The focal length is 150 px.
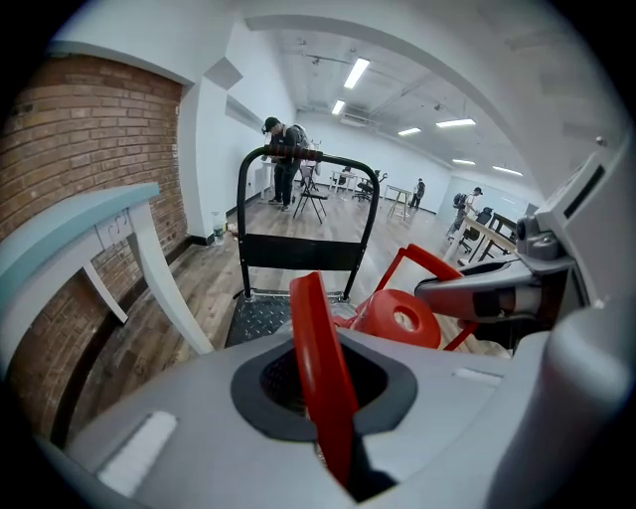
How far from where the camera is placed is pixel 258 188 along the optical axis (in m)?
2.909

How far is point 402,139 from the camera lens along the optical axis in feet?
13.929

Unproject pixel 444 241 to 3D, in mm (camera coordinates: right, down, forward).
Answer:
(2934, -295, 2842)

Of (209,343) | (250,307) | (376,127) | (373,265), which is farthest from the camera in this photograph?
(376,127)

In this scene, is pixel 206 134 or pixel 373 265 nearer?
pixel 206 134

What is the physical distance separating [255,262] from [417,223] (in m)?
4.415

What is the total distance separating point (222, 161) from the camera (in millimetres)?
1441

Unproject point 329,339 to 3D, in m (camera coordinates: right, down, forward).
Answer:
(0.006, 0.040, 0.065)

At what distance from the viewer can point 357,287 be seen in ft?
3.775

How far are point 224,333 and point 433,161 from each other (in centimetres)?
760.7

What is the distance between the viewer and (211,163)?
40.11 inches

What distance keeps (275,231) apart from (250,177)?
4.807ft

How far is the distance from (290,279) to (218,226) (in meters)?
0.846

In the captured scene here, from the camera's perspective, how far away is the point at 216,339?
61.0 centimetres

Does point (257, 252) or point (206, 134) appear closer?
point (257, 252)

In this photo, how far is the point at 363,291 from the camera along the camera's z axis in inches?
44.15

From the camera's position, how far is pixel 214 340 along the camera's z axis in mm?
604

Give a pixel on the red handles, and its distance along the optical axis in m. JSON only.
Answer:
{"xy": [316, 363], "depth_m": 0.058}

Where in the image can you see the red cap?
(397, 319)
